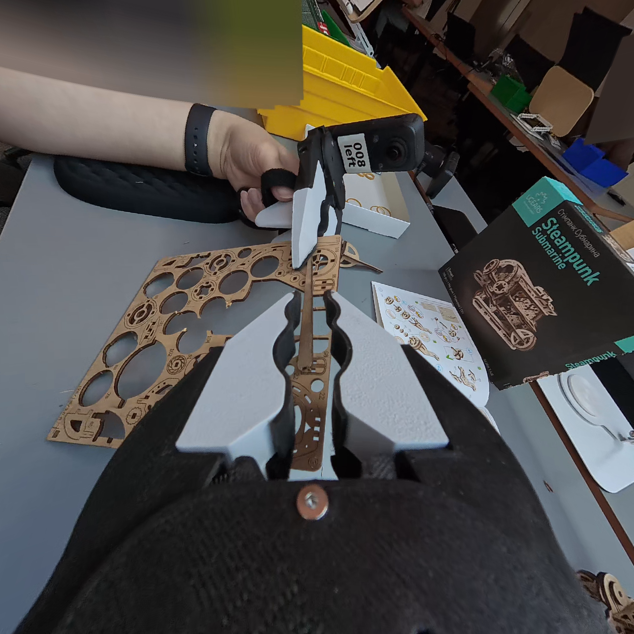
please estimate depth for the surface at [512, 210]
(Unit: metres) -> about 0.331 metres
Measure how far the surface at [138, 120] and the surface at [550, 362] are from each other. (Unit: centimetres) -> about 49.0 centimetres
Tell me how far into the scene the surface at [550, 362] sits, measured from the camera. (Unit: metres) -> about 0.291 metres
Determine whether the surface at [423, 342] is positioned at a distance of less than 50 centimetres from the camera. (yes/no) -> yes
